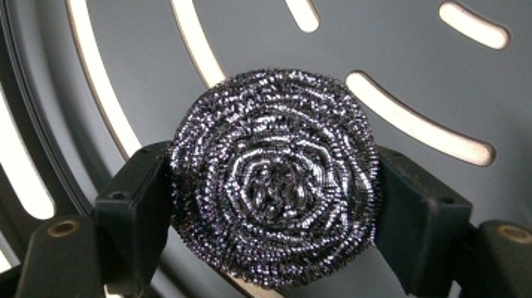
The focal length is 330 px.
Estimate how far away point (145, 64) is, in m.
0.124
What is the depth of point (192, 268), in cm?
12.1
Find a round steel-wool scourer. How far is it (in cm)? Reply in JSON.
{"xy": [274, 158], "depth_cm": 6.8}
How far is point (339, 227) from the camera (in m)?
0.067
